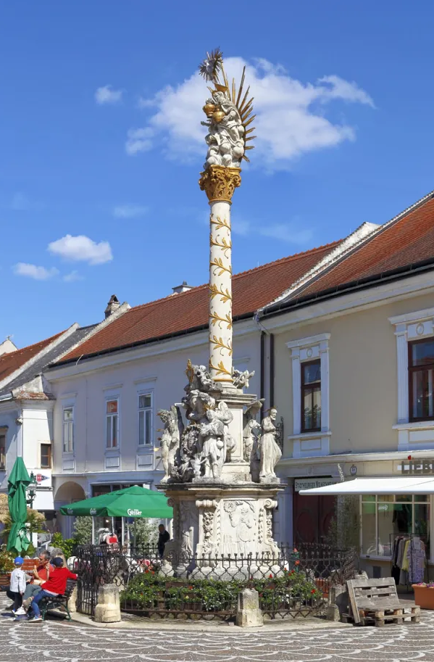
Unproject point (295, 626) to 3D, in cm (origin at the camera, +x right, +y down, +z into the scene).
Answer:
(112, 420, 1398)

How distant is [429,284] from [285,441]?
6232 millimetres

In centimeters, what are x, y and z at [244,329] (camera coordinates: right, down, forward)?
(74, -4, 2626)

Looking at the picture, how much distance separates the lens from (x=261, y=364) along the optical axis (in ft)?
83.7

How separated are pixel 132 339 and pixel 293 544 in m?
11.3

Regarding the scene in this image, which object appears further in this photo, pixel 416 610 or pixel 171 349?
pixel 171 349

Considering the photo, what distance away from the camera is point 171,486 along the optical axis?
52.6 feet

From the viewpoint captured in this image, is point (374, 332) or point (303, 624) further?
point (374, 332)

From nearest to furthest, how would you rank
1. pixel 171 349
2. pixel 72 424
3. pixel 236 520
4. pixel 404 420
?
pixel 236 520 < pixel 404 420 < pixel 171 349 < pixel 72 424

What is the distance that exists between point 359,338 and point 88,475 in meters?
14.4

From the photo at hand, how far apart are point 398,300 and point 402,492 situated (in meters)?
4.90

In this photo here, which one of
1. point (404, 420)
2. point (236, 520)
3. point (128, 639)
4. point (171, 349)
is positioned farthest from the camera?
point (171, 349)

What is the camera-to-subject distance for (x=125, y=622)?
14369mm

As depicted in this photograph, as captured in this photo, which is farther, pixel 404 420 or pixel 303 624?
pixel 404 420

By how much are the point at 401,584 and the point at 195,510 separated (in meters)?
5.90

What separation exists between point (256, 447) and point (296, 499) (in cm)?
807

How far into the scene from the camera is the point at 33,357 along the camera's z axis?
40620 millimetres

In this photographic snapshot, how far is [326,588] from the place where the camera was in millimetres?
16061

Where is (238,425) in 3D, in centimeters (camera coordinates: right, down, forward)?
(35, 159, 1641)

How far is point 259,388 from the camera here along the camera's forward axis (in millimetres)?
25592

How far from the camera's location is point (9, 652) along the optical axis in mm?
12044

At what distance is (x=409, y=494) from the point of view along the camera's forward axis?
19.2 meters

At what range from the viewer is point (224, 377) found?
16563 millimetres
